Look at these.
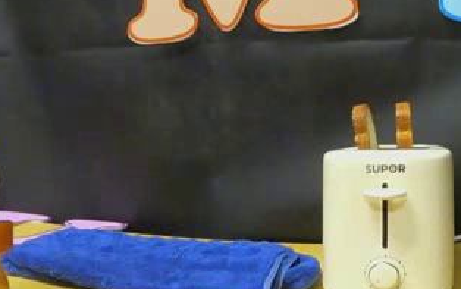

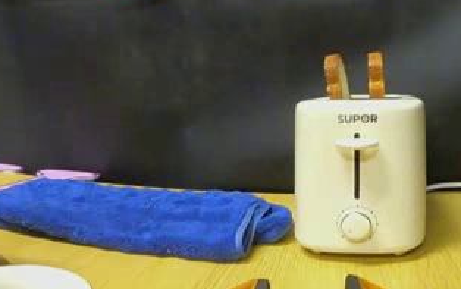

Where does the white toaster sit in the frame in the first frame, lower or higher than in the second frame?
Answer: lower
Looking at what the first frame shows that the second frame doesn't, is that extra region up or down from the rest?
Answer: up
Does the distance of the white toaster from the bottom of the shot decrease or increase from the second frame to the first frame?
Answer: decrease
